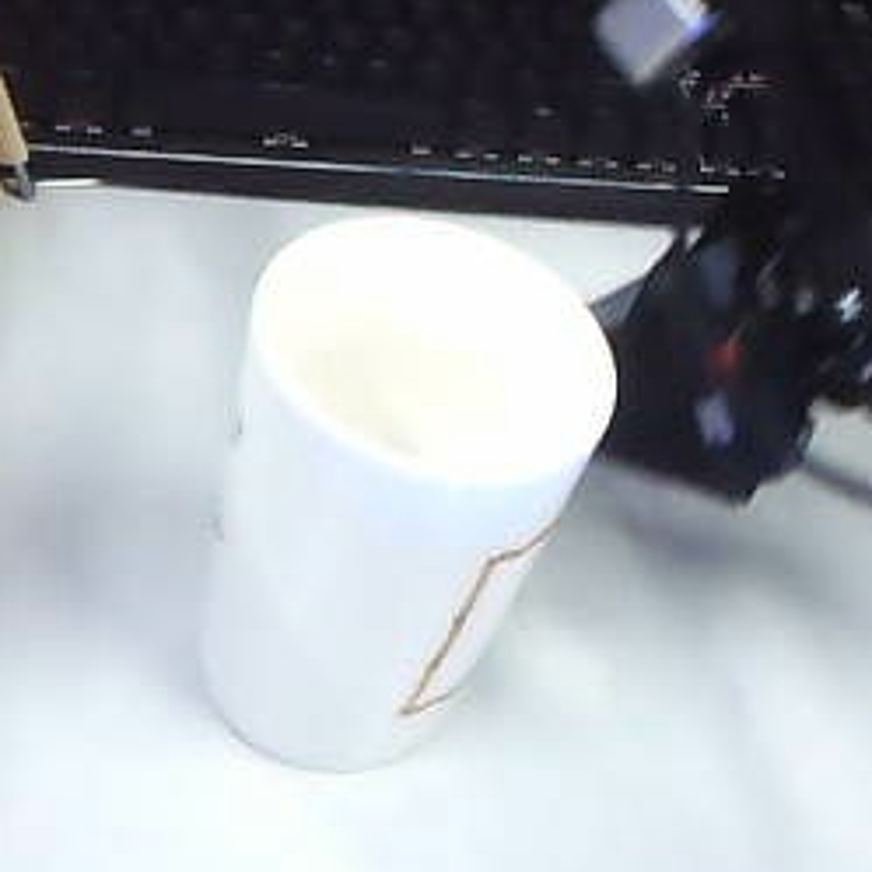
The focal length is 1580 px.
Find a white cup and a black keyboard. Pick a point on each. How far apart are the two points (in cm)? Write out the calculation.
White cup: pixel (428, 386), depth ≈ 36.4 cm
Black keyboard: pixel (271, 50), depth ≈ 57.1 cm
Difference in the image plane ≈ 13.0 cm
Depth difference = 57.1 − 36.4 = 20.7 cm
Straight-line distance = √(difference in the image plane² + depth difference²) = √(13.0² + 20.7²) = 24.4 cm
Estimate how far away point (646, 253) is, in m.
0.599
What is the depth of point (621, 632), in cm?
46.4
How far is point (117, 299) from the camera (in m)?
0.513
